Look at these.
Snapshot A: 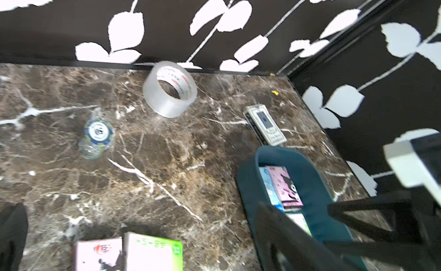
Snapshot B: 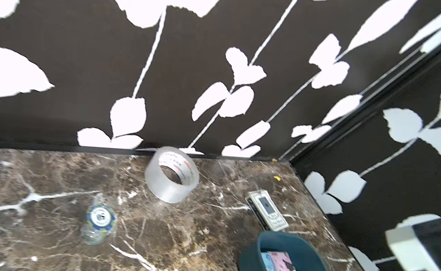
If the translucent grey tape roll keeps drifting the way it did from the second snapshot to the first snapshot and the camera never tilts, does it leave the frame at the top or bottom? top
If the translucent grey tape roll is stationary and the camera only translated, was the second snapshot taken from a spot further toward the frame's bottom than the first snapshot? no
